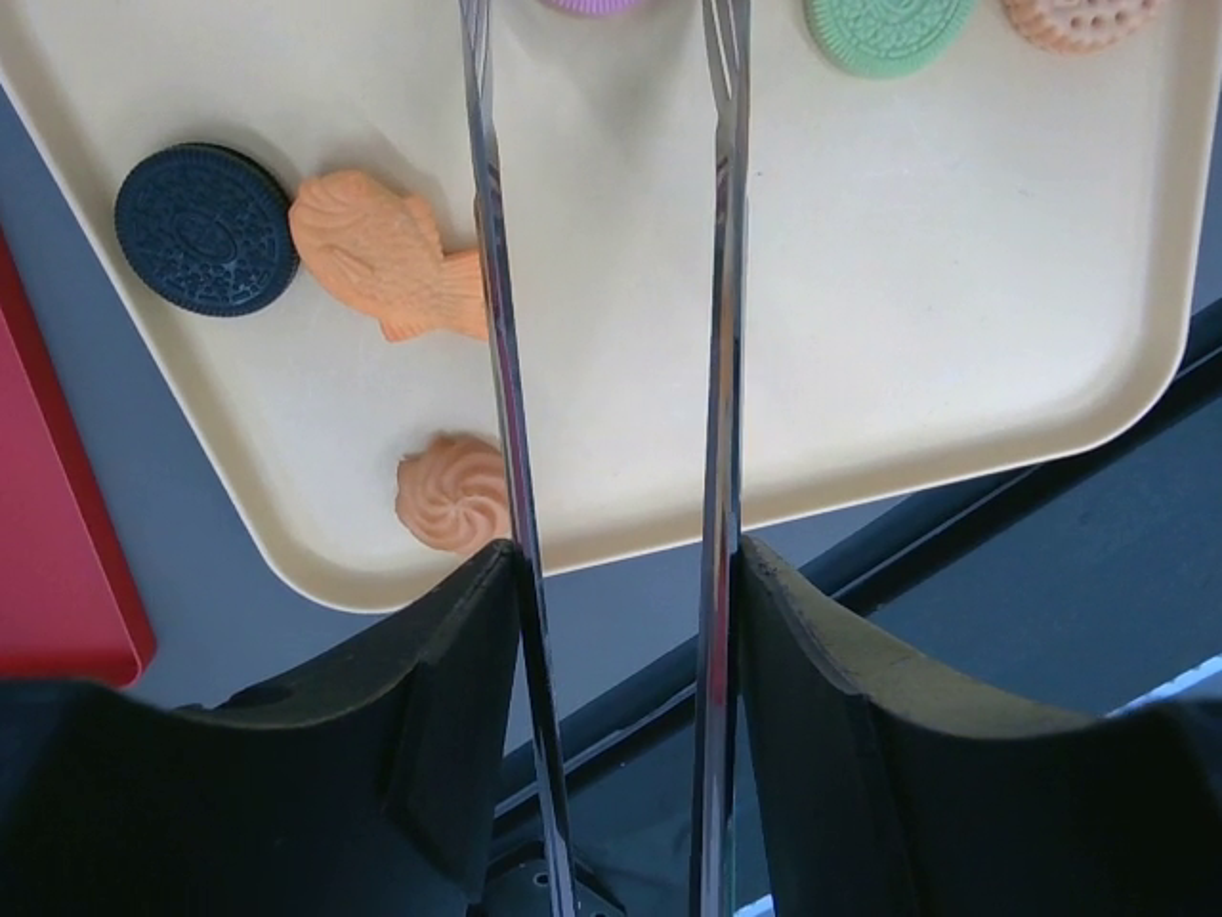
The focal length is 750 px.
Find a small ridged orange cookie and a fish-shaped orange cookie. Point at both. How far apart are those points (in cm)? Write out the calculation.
Small ridged orange cookie: pixel (1066, 27), depth ≈ 19.3 cm
Fish-shaped orange cookie: pixel (367, 239), depth ≈ 20.2 cm
Difference across the image ≈ 19.3 cm
Depth difference = 20.2 - 19.3 = 0.9 cm
Total distance = sqrt(difference across the image^2 + depth difference^2) = sqrt(19.3^2 + 0.9^2) = 19.3 cm
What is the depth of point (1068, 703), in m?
0.321
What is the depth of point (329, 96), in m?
0.200
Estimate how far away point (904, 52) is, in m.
0.197
